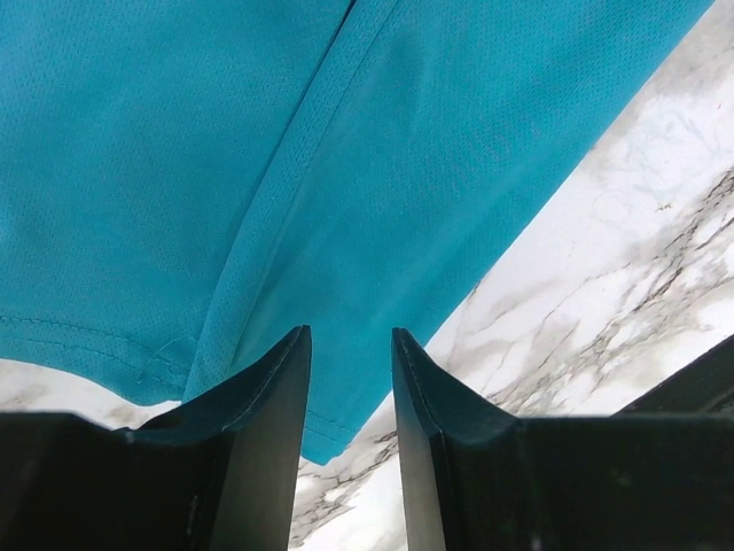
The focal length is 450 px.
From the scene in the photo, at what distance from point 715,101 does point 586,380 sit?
5.78 inches

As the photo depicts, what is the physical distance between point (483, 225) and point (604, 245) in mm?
66

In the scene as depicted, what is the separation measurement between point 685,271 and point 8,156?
0.282m

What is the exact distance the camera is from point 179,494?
0.176 ft

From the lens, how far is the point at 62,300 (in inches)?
6.05

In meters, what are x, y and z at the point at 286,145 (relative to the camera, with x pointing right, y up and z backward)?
(-0.027, 0.044, -0.144)

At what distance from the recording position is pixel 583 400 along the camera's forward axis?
0.844 feet

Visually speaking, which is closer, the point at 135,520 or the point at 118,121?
the point at 135,520

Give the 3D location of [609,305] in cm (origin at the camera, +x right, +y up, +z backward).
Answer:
(12.0, -1.2, -22.3)

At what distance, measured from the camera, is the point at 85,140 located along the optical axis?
137mm

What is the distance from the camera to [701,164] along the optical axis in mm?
191

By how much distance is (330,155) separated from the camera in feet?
0.506

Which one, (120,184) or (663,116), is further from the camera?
(663,116)

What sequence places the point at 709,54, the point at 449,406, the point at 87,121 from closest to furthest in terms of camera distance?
the point at 449,406 < the point at 87,121 < the point at 709,54

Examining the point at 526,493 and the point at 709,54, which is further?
the point at 709,54

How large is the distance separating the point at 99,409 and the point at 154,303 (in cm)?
7.5

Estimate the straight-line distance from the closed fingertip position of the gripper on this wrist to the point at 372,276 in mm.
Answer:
40

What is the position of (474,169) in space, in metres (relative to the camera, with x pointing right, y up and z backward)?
(0.039, 0.041, -0.166)

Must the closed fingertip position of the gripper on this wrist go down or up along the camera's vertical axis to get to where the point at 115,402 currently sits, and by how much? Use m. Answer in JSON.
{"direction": "down", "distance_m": 0.035}

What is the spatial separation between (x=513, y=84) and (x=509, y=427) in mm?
146

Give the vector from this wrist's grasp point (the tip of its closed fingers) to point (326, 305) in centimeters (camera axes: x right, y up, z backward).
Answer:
(-1.1, 0.9, -3.5)

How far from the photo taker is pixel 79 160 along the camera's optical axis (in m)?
0.139

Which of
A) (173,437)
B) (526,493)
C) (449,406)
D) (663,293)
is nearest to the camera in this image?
(526,493)

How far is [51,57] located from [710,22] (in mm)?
217

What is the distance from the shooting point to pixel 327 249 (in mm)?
172

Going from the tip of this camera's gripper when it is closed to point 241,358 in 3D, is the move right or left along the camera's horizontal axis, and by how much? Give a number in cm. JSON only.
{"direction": "left", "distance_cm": 4.2}

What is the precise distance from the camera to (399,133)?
0.516 ft
